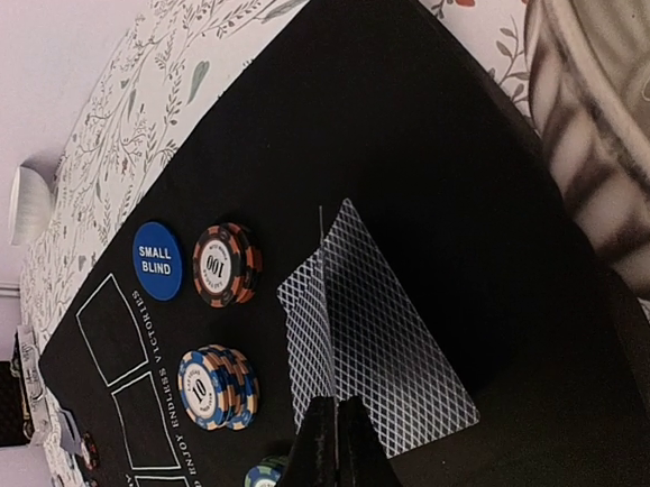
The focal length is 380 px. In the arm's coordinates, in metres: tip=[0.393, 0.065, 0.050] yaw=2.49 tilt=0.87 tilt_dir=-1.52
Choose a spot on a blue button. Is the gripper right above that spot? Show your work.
Blue button: pixel (156, 250)
Spot straight below the gripper: (399, 382)
Gap right in the picture ~ -0.152 m
Gap up in the picture ~ 0.055 m
Picture right, in the arm's axes = (cos(yaw), sin(yaw)) = (cos(2.49), sin(2.49)) = (-0.795, 0.606)
Picture up, in the arm's axes = (-sin(yaw), cos(yaw)) = (-0.606, -0.795)
Move = gap right * picture right + gap up * picture up = -0.152 * (-0.795, 0.606) + 0.055 * (-0.606, -0.795) = (0.088, -0.136) m
New position = tip + move = (0.393, 0.065) + (0.088, -0.136) = (0.481, -0.071) m
Length of the move = sqrt(0.088**2 + (-0.136)**2) = 0.162 m
Lined up (within 0.02 m)? 0.162 >= 0.02, so no
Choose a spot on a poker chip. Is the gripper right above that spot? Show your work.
Poker chip: pixel (226, 254)
Spot straight below the gripper: (399, 382)
Gap right in the picture ~ -0.083 m
Gap up in the picture ~ 0.049 m
Picture right, in the arm's axes = (cos(yaw), sin(yaw)) = (cos(2.49), sin(2.49)) = (-0.795, 0.606)
Picture up, in the arm's axes = (-sin(yaw), cos(yaw)) = (-0.606, -0.795)
Move = gap right * picture right + gap up * picture up = -0.083 * (-0.795, 0.606) + 0.049 * (-0.606, -0.795) = (0.036, -0.089) m
New position = tip + move = (0.393, 0.065) + (0.036, -0.089) = (0.429, -0.024) m
Length of the move = sqrt(0.036**2 + (-0.089)**2) = 0.096 m
Lined up (within 0.02 m)? 0.096 >= 0.02, so no
